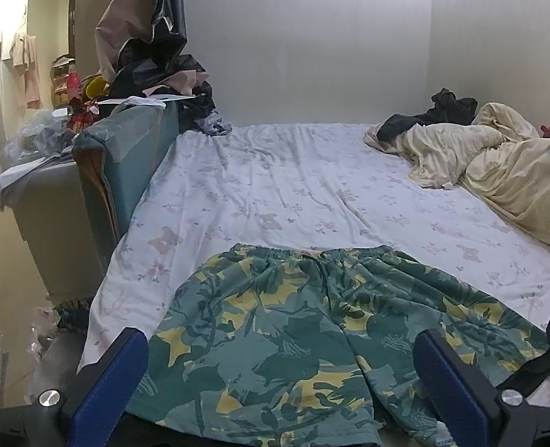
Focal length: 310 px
Any bed sheet in view? (yes/no)
yes
